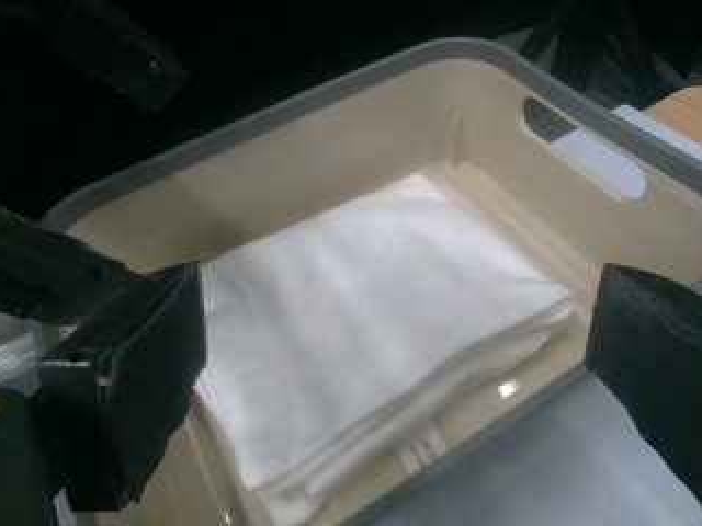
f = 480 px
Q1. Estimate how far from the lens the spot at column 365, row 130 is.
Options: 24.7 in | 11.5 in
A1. 11.5 in

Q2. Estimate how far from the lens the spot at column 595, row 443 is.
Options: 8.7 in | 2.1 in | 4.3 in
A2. 8.7 in

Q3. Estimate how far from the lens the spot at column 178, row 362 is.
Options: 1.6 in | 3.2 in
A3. 3.2 in

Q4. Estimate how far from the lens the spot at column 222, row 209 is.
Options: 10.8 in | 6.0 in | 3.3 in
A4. 10.8 in

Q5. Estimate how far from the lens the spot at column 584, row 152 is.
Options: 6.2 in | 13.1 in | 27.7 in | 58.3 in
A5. 13.1 in

